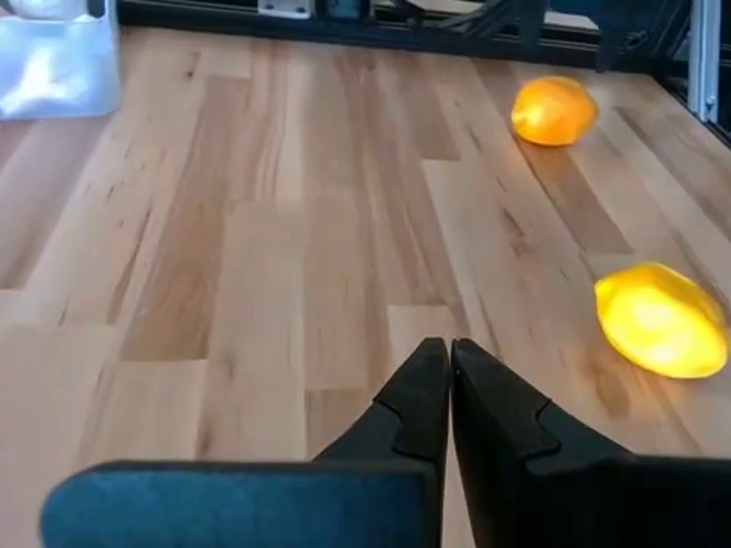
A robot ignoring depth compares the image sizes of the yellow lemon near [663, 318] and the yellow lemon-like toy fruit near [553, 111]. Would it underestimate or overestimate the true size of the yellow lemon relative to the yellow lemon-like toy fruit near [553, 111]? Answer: Overestimate
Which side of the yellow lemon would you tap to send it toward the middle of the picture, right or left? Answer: Right
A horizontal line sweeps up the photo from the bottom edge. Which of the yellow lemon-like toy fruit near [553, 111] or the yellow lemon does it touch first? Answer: The yellow lemon
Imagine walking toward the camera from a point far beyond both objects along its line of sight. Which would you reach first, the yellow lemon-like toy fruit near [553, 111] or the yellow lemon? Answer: The yellow lemon-like toy fruit
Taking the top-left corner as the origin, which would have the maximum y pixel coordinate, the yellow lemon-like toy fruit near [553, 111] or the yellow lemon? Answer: The yellow lemon
